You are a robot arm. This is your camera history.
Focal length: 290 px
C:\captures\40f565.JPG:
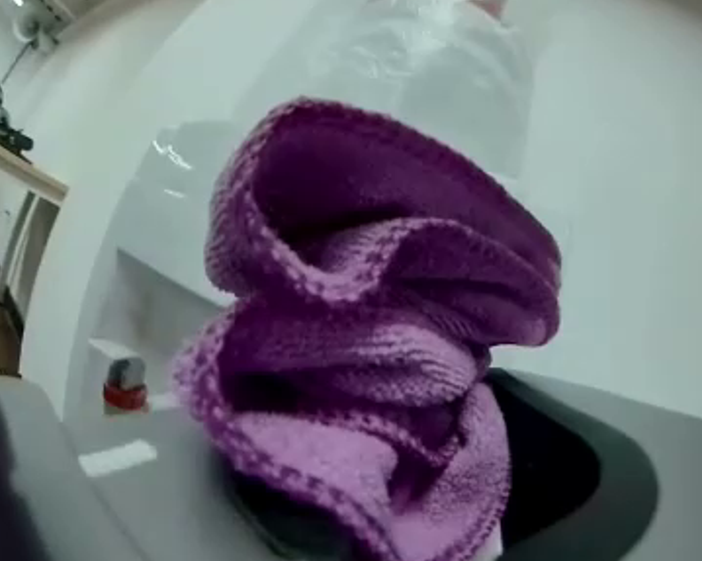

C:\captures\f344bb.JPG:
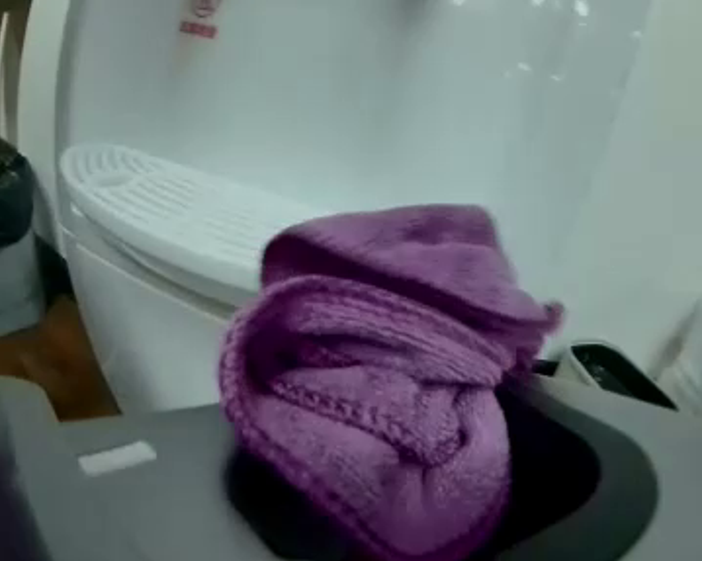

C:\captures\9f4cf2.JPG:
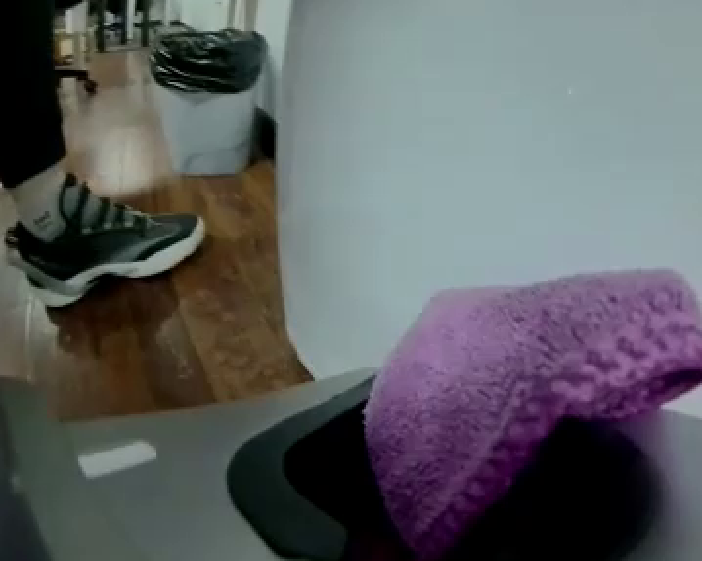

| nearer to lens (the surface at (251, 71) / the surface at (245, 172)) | The surface at (251, 71) |
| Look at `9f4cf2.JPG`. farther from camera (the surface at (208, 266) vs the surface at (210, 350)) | The surface at (208, 266) |
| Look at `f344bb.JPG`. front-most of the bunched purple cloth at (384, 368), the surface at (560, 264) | The bunched purple cloth at (384, 368) |
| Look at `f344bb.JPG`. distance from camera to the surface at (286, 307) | 8cm |
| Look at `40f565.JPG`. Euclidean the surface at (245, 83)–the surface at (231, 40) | 21cm |
